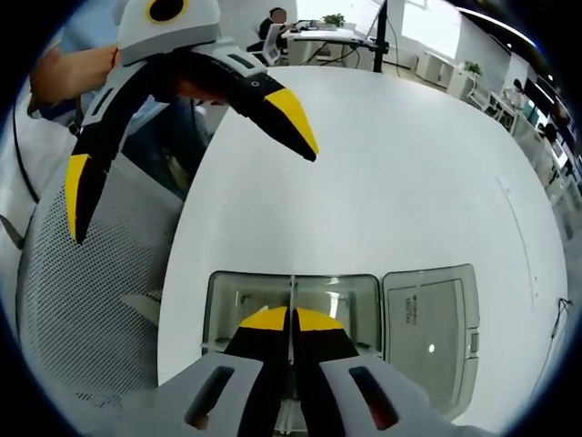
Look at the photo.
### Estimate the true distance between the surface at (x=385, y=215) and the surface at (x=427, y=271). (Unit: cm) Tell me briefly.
Roughly 8.1 cm in a straight line.

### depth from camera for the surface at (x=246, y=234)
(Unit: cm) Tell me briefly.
18.7 cm from the camera.

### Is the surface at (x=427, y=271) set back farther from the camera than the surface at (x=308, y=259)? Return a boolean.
false

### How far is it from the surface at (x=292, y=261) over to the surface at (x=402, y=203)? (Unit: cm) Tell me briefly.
Just about 14.2 cm.

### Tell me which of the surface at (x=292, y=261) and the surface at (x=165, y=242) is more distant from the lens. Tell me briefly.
The more distant is the surface at (x=165, y=242).

